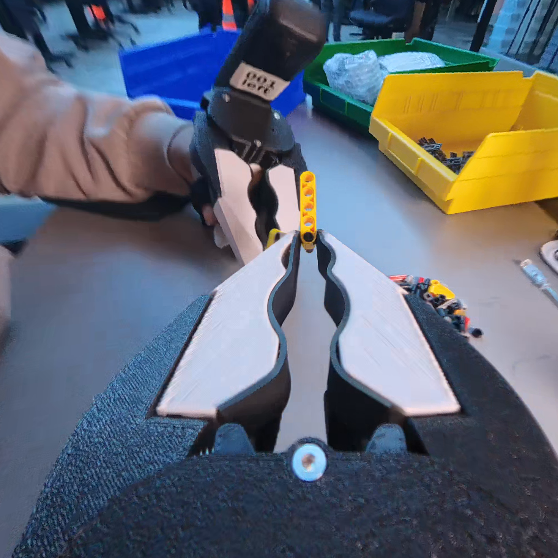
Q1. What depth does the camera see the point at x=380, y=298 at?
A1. Around 90 mm

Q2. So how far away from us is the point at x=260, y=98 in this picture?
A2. Around 248 mm

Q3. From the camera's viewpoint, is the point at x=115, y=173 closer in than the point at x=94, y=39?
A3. Yes

